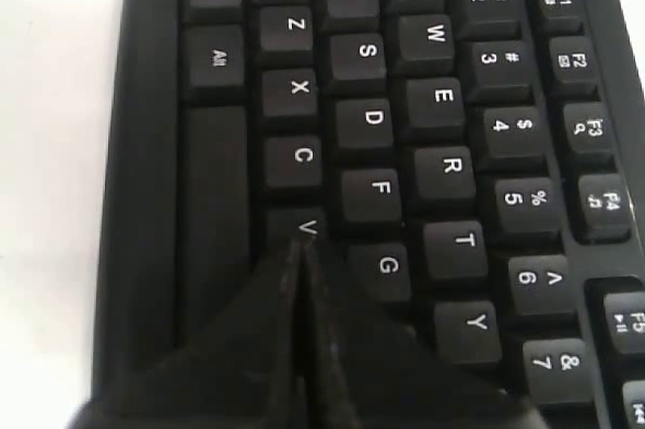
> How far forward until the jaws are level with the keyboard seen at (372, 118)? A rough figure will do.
Close to 3cm.
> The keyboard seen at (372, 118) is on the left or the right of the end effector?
Should be right.
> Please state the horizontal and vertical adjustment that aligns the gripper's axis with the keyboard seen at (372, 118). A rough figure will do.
Move the gripper 2cm right and 3cm up.
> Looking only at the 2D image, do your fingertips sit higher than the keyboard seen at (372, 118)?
No.
